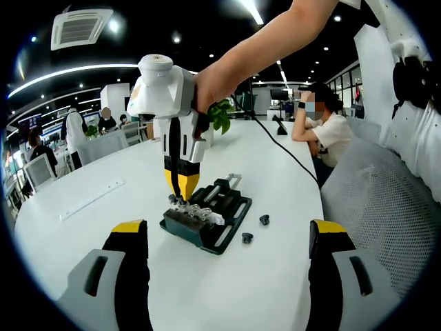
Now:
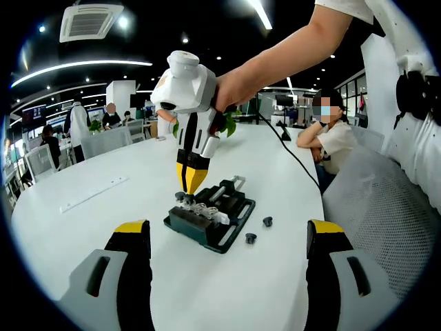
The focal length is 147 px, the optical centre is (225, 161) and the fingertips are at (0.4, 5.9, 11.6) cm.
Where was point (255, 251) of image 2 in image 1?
[252, 250]
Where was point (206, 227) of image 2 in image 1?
[200, 229]
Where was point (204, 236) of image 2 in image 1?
[199, 238]
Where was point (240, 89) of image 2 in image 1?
[220, 87]
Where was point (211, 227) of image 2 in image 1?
[205, 228]
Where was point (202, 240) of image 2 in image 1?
[198, 242]
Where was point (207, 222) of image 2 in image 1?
[201, 223]
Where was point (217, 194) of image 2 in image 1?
[212, 194]
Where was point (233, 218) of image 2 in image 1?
[228, 218]
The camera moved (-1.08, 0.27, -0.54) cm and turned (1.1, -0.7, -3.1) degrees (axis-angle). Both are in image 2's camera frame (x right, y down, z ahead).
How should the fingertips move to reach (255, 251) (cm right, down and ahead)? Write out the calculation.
Same point in image 1: (252, 250)
Lens distortion: too large to triangulate
Estimated depth ≈ 19.5 cm
Right of the camera ≈ 4.6 cm
Down from the camera ≈ 14.0 cm
Offset = (right, down, depth) - fingertips = (4.6, 14.0, 19.5) - (0.4, 5.9, 11.6) = (4.2, 8.1, 7.9) cm
Would closing now pinch that exact spot? no
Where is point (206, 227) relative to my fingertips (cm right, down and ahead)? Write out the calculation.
Same point in image 1: (200, 229)
Lens distortion: small
With the camera's turn undone = (200, 229) rotated by (-1.1, 0.7, 3.1) degrees = (198, 231)
Shift in x = 198 - 206 = -8 px, too small to triangulate
Estimated depth ≈ 19.6 cm
Right of the camera ≈ -2.8 cm
Down from the camera ≈ 9.6 cm
Offset = (right, down, depth) - fingertips = (-2.8, 9.6, 19.6) - (0.4, 5.9, 11.6) = (-3.2, 3.7, 8.0) cm
Would closing now pinch that exact spot? no
